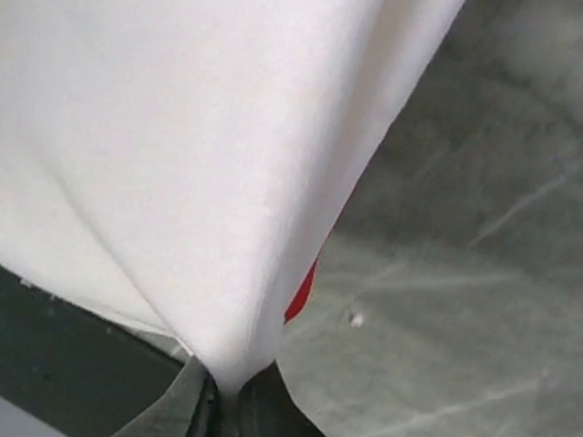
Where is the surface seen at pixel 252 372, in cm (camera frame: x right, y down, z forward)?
(-0.7, 2.8, 11.9)

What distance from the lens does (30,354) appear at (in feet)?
1.002

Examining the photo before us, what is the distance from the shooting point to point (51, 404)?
33.0 centimetres

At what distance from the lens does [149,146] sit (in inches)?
6.78

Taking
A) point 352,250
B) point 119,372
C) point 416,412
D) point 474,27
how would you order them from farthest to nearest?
point 119,372
point 416,412
point 352,250
point 474,27

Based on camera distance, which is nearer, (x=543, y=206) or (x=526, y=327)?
(x=543, y=206)

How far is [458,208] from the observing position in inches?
6.62

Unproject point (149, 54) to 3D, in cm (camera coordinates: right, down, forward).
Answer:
(-3.5, -4.0, 16.5)

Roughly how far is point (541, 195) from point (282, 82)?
0.066 m

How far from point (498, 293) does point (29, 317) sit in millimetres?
207

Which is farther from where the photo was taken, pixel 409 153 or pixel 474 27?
pixel 409 153

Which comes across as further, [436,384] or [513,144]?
[436,384]

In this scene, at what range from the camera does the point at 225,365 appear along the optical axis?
122 mm

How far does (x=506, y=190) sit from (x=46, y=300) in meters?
0.198

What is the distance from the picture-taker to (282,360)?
235 mm

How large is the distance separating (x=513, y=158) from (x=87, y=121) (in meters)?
0.111

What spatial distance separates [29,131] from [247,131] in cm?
7.8

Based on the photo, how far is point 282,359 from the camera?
0.234m

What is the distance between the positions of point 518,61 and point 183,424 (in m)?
0.101

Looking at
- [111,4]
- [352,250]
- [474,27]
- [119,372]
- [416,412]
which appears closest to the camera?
[474,27]

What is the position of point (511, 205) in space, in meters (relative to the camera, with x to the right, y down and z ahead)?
(0.053, -0.003, 0.162)

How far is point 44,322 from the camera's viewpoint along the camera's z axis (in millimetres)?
285

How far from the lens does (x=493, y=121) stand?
0.152 m
